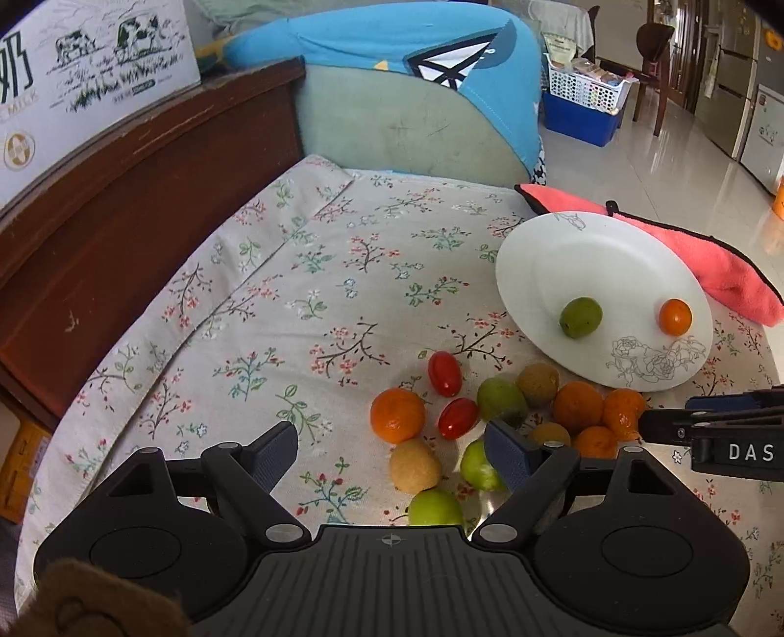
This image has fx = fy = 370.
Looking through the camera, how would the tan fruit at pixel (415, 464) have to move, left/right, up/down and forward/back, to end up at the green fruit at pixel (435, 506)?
0.9 centimetres right, then 1.7 centimetres down, then 1.6 centimetres back
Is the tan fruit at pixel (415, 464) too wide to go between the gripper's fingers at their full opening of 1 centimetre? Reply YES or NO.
YES
